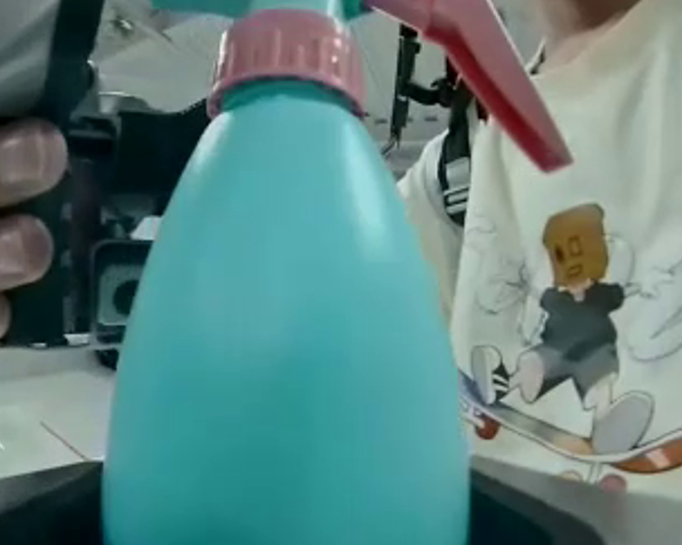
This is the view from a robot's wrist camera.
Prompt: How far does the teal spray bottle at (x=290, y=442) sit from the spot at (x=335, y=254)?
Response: 3.7 centimeters

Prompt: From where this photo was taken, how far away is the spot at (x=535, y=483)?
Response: 7.2 centimeters

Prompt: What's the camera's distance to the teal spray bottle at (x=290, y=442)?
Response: 5.5 centimeters

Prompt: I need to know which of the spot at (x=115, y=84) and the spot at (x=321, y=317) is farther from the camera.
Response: the spot at (x=115, y=84)

